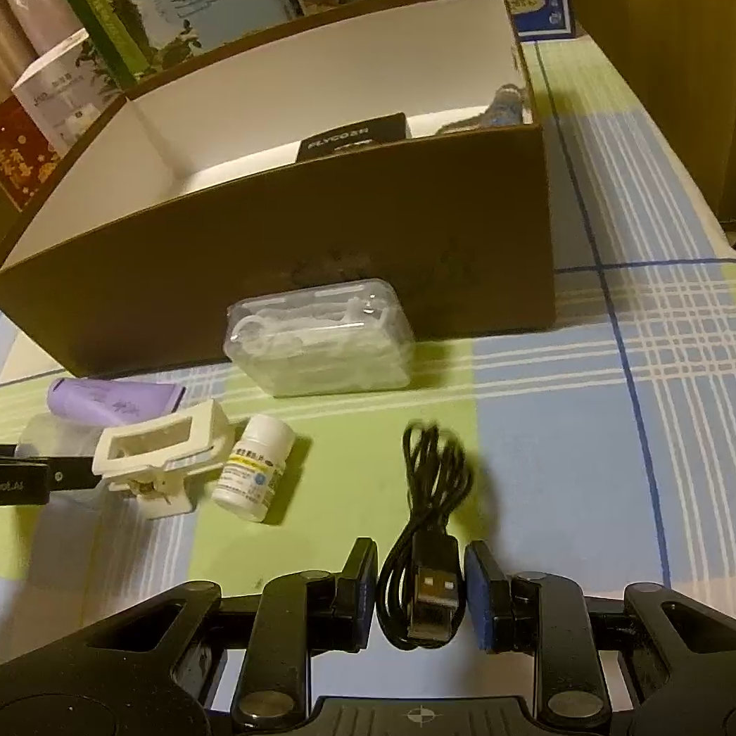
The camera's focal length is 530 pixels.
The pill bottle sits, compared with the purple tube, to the right in the photo.
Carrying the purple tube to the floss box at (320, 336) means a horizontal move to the right in the frame.
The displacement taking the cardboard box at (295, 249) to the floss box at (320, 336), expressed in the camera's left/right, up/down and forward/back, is 0.9 cm to the right, 3.7 cm down and 1.9 cm forward.
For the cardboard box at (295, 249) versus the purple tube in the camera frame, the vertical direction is up.
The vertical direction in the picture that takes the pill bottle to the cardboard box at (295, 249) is up.
